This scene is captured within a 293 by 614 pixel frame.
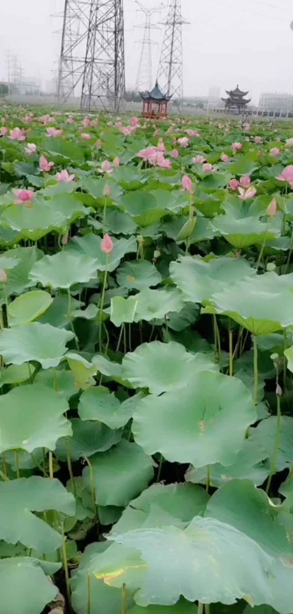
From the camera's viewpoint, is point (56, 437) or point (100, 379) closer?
point (56, 437)

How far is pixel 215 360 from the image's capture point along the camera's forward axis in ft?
5.56

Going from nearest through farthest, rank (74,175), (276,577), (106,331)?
1. (276,577)
2. (106,331)
3. (74,175)

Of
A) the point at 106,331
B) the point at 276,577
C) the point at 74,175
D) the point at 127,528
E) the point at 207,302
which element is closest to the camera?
the point at 276,577

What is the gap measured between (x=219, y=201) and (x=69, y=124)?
5.23 m

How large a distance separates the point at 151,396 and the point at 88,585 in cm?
38

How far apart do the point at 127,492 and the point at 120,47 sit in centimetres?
2645

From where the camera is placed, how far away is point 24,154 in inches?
156

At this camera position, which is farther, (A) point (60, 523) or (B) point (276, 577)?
(A) point (60, 523)

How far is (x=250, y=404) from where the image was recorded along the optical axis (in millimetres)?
1033

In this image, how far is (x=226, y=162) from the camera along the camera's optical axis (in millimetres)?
3928

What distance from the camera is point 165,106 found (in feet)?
63.0

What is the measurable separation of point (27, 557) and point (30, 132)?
4.50 metres

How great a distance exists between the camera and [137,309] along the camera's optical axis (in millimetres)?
1604

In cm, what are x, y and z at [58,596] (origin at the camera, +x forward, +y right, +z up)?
(107, -18, -60)

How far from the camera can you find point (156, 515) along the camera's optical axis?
3.20 feet

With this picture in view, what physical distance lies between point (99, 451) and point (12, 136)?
343 centimetres

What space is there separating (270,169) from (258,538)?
2727mm

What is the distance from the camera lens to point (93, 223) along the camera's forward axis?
242cm

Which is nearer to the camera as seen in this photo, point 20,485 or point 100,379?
point 20,485

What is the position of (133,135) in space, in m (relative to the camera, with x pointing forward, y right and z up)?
(5.72, -0.14, 1.81)

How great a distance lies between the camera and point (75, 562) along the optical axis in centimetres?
116

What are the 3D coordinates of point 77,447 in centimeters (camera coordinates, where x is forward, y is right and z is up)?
(135, -18, -36)
